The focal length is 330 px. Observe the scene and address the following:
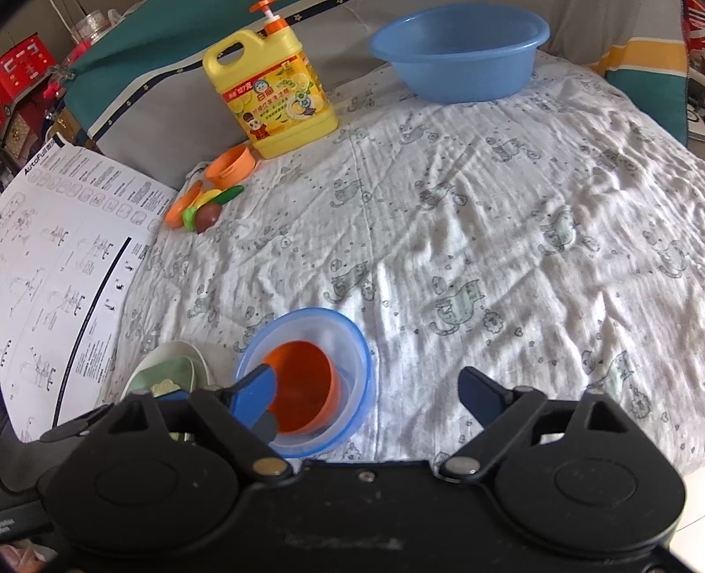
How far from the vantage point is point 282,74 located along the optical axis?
1.301 feet

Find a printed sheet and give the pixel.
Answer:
(53, 265)

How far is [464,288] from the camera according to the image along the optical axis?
242 millimetres

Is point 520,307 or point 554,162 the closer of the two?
point 520,307

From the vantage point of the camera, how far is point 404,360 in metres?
0.229

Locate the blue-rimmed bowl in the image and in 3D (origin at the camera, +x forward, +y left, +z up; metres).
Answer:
[353,344], at (0.204, 0.007, -0.033)

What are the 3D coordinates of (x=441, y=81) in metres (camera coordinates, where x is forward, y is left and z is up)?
(0.361, -0.102, 0.278)

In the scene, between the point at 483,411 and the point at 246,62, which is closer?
the point at 483,411

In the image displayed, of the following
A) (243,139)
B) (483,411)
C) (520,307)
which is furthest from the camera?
(243,139)

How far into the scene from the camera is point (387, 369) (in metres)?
0.230

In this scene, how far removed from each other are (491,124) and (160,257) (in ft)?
1.839

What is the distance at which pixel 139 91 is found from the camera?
1.652 ft

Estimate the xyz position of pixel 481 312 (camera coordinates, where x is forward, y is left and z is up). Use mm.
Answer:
(227, -84, -15)

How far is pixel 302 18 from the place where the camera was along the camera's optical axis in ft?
1.500

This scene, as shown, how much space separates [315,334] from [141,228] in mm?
630

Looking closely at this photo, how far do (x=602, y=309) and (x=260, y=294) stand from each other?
1.007ft

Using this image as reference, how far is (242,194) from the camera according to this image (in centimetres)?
48.0

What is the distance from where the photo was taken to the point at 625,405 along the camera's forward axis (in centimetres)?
14.7

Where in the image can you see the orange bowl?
[304, 379]

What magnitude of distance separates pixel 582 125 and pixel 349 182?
29.9 cm
